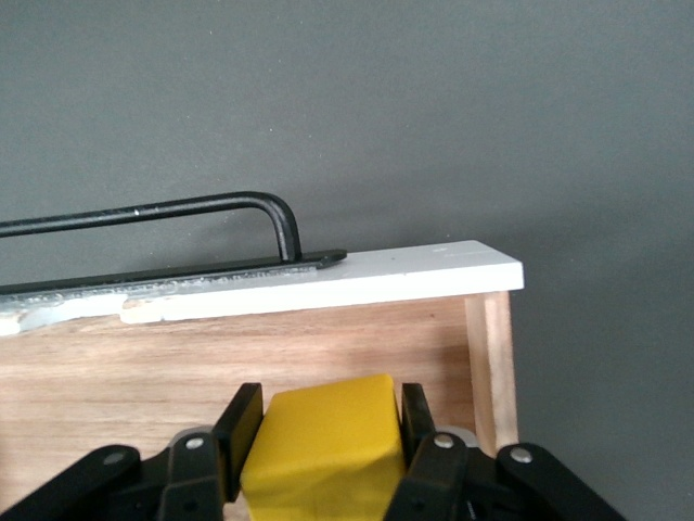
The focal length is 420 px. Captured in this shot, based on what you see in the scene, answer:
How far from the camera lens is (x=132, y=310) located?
14.6 cm

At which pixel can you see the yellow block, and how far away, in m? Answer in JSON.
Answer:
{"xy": [320, 444], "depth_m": 0.128}

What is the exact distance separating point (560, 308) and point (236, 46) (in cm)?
31.1

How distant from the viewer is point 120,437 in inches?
9.04

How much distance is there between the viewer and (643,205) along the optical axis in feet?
0.991

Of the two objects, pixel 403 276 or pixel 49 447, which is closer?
pixel 403 276

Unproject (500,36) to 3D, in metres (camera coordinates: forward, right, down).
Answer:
(0.289, 0.105, -0.157)

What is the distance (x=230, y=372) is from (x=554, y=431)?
27.1cm

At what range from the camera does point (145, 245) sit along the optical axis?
0.337 metres

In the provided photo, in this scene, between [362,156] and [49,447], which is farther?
[362,156]

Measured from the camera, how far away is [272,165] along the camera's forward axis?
317mm

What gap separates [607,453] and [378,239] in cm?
25.6

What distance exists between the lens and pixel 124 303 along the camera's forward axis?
0.495ft

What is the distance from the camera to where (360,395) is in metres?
0.150

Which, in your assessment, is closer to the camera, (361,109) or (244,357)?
(244,357)

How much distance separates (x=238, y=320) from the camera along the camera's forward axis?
0.698ft

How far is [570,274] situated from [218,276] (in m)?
0.264

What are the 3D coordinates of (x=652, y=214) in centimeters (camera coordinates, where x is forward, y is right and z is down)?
(30.3, 22.0, -3.5)
